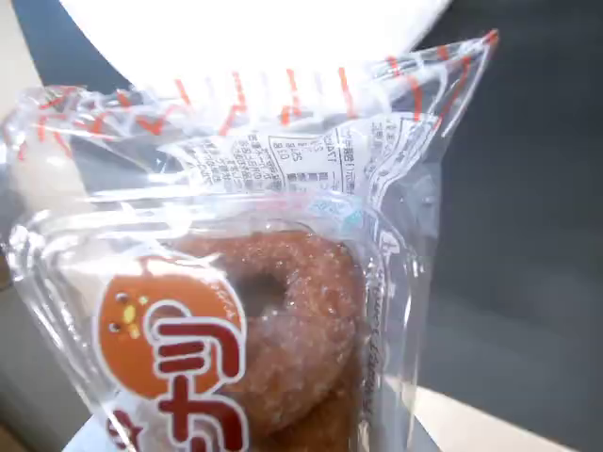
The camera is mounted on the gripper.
From the camera, how far is the point at column 574, row 330?
A: 32.1 cm
B: 7.7 cm
C: 3.8 cm
D: 15.8 cm

D

What's farther from the viewpoint: the point at column 547, row 214 or the point at column 508, row 351?
A: the point at column 547, row 214
B: the point at column 508, row 351

B

Give me the range from the camera to the point at column 583, row 170.
A: 12.2 cm
B: 36.8 cm
C: 21.2 cm
D: 64.1 cm

A

what is distance of the point at column 529, row 239 to the camera
A: 27.2 cm
B: 14.4 cm

B

What's the distance from my viewpoint to the point at column 538, row 344?
A: 8.2 cm
B: 72.8 cm
C: 35.2 cm
D: 17.0 cm

D

the depth at the point at column 520, row 335?
A: 17.2 cm
B: 25.6 cm
C: 11.5 cm
D: 38.1 cm

A

What's the 3D distance the point at column 508, row 351 to the point at column 583, row 170?
A: 2.8 cm
B: 1.4 cm
C: 5.4 cm
D: 10.6 cm

D

What is the true 3D distance from the point at column 538, row 344 to the point at column 520, row 335?
A: 2.0 cm
B: 1.0 cm

B

